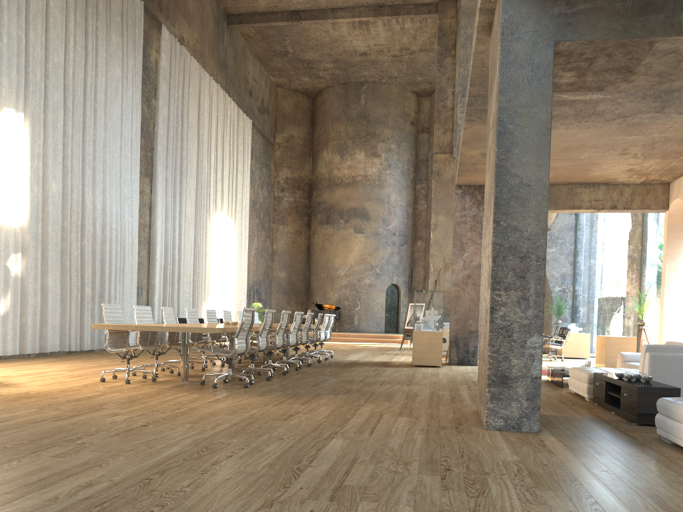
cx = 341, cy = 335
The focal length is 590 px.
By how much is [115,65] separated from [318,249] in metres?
14.7

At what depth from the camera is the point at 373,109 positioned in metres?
26.2

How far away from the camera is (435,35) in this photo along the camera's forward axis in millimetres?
21735

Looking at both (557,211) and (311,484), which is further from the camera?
(557,211)

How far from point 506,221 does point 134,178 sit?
1195 cm

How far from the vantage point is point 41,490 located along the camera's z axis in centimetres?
295

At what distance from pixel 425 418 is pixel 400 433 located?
0.82 m

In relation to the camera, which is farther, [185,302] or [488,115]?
[185,302]

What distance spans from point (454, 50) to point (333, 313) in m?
11.1

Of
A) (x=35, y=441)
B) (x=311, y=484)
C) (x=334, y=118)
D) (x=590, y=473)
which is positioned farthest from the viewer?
(x=334, y=118)

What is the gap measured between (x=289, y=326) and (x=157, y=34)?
10348mm

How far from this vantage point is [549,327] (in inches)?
739

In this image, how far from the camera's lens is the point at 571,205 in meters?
12.2

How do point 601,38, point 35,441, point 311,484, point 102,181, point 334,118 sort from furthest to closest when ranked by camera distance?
point 334,118
point 102,181
point 601,38
point 35,441
point 311,484

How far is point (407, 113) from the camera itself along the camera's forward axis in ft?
88.3

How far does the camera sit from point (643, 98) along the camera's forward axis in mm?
7494

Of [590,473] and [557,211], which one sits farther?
[557,211]

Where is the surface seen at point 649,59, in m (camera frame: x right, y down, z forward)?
(2.69, -2.41, 5.11)

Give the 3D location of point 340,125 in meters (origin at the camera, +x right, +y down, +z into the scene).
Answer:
(-0.05, -9.50, 26.56)

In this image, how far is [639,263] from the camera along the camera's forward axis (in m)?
15.9

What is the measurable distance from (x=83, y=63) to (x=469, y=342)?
1004cm

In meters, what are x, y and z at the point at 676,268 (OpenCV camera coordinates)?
(6.80, -1.36, 11.90)

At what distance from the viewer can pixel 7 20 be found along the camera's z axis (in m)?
10.2
